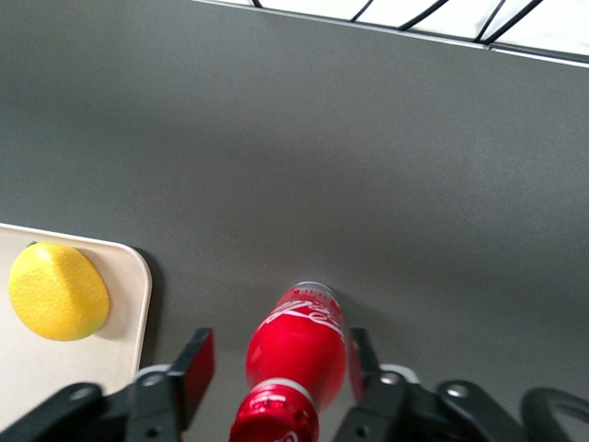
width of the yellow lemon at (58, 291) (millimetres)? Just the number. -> 82
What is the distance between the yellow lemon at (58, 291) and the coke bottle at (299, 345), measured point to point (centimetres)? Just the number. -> 20.4
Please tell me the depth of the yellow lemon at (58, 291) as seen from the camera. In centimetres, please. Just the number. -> 25.7
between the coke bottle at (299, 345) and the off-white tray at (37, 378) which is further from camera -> off-white tray
